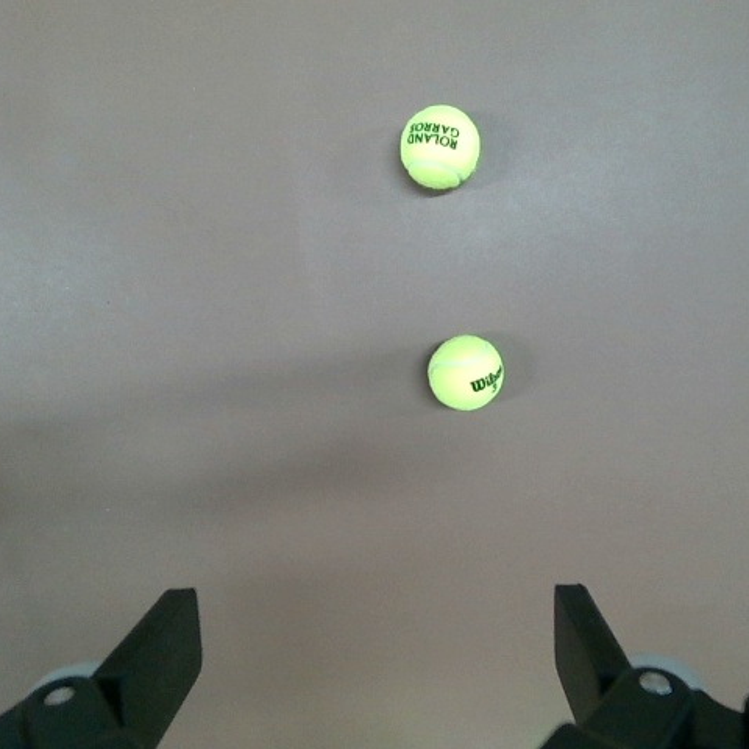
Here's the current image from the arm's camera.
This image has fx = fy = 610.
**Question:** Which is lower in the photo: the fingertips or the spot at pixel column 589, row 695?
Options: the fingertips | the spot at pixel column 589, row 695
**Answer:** the spot at pixel column 589, row 695

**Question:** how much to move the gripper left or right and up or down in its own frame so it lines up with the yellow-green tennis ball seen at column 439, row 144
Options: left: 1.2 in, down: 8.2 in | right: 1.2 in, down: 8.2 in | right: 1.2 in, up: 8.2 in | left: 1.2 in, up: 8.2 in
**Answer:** right: 1.2 in, up: 8.2 in

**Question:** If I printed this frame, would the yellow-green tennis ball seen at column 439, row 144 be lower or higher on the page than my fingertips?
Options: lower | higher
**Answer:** higher

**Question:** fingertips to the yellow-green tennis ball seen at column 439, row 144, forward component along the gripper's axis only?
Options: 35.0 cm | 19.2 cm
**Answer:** 35.0 cm

